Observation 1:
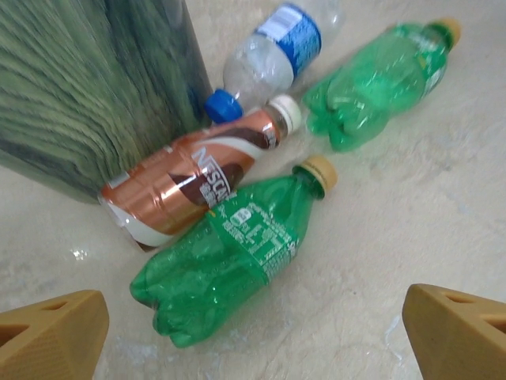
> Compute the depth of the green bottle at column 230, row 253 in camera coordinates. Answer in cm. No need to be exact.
19
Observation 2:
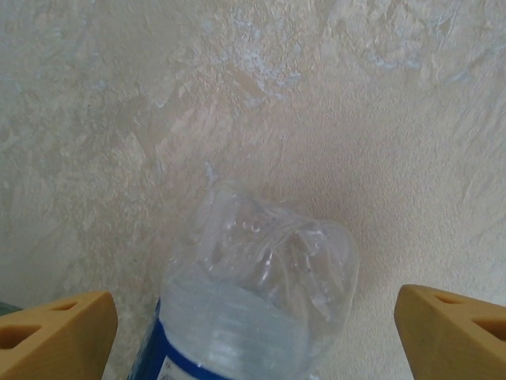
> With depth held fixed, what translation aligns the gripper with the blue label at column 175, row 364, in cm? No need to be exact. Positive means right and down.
(-2, 1)
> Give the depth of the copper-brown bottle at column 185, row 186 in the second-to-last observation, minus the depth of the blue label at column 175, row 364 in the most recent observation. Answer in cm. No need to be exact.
12
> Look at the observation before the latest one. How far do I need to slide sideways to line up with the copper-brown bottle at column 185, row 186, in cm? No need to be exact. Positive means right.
-4
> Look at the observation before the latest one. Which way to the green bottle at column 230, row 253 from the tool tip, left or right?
left
